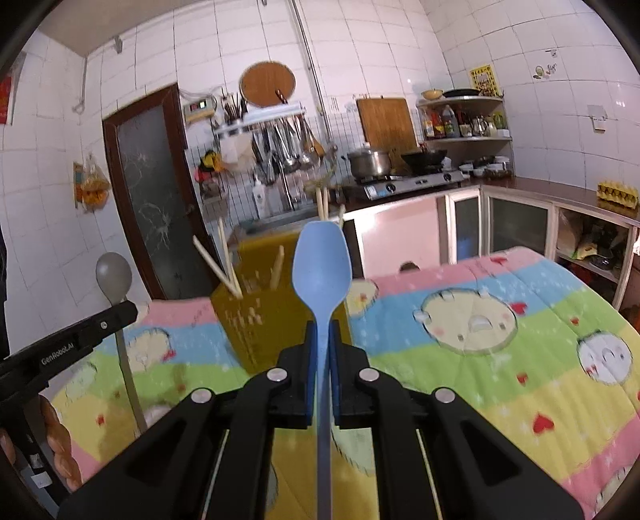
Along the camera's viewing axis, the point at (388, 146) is 161.7 cm out.
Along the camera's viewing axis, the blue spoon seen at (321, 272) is 13.6 cm out.
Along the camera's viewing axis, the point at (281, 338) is 27.9 cm out.
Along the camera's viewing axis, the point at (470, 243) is 140.3 cm out.
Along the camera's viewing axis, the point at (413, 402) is 6.9 cm out.
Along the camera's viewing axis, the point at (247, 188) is 150.5 cm out.
